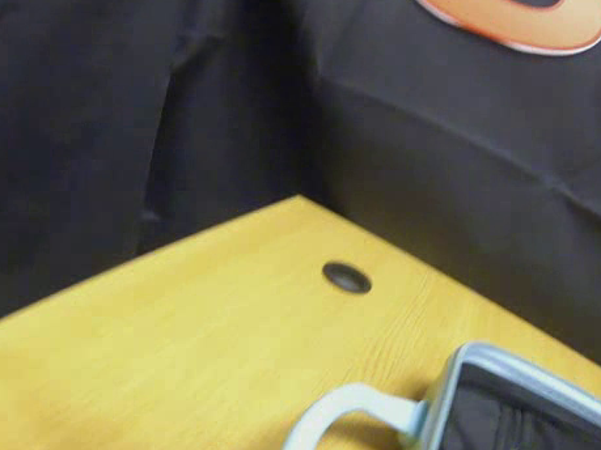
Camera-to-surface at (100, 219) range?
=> Somewhere near 53.7 centimeters.
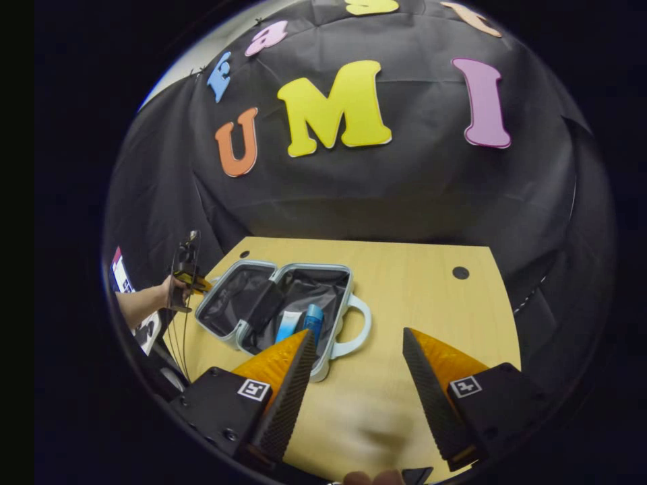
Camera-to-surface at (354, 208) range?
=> Somewhere near 82.9 centimeters.
